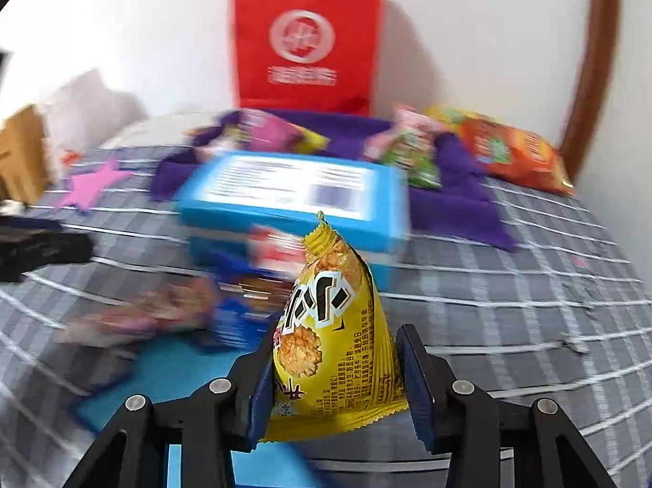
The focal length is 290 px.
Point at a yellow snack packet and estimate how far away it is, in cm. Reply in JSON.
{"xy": [331, 336], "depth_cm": 8.2}
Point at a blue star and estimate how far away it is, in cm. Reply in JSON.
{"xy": [183, 365], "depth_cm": 14.9}
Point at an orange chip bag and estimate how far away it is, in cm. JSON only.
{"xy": [512, 151], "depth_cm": 35.4}
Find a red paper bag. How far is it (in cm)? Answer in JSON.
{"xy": [305, 37], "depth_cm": 33.6}
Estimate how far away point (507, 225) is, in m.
0.282
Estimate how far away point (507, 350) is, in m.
0.173
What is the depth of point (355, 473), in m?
0.115
